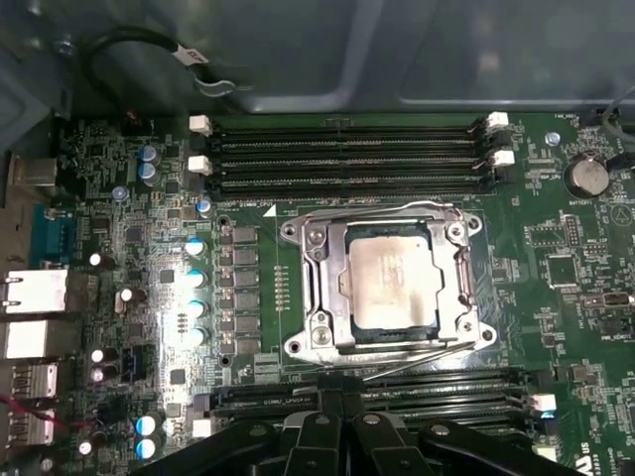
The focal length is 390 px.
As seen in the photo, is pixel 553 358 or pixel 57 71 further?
pixel 553 358

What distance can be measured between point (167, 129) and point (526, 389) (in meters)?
0.22

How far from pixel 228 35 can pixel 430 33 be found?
0.08 meters

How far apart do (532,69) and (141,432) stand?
242 mm

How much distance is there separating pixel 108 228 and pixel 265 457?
140 mm

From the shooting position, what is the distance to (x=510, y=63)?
179mm

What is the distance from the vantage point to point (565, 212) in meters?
0.21

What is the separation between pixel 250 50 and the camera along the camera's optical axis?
6.50 inches

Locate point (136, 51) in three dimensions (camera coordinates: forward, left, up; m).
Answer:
(0.157, 0.072, 0.078)

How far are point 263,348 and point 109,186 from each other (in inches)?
4.34

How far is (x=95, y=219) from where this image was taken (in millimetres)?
190

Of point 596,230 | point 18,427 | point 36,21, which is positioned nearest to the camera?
point 36,21

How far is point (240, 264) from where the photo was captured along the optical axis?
18.5 centimetres

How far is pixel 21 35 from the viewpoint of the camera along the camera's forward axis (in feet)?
0.43

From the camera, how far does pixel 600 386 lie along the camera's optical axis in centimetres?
19.3

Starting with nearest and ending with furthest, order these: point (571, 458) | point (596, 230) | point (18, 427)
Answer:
point (18, 427) → point (571, 458) → point (596, 230)

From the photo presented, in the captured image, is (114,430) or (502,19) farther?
(114,430)

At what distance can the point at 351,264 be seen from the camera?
0.616 feet

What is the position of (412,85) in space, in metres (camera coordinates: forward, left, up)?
(0.193, -0.047, 0.078)

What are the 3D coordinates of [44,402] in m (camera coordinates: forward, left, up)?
(0.161, 0.112, -0.066)

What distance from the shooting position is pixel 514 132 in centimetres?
21.6

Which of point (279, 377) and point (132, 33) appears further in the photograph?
point (279, 377)

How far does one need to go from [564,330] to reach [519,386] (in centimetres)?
4.1
